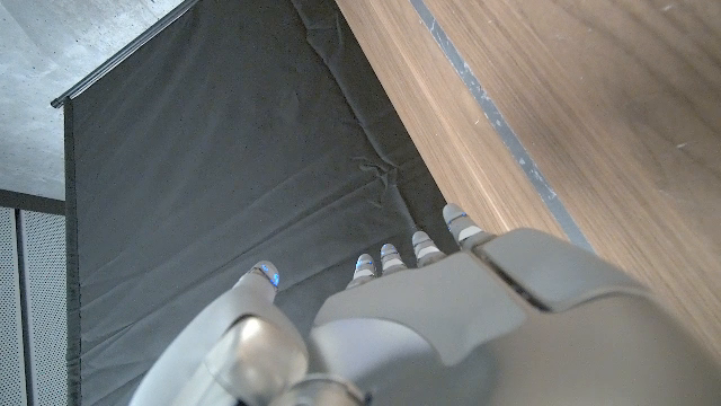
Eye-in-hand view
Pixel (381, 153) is 0.071 m above the table.
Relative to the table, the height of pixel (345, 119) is 0.108 m.
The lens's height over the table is 0.128 m.
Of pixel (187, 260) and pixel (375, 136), pixel (187, 260) is higher.
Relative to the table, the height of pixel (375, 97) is 0.028 m.
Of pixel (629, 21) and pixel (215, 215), pixel (215, 215) is higher.
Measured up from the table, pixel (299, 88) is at 0.173 m.
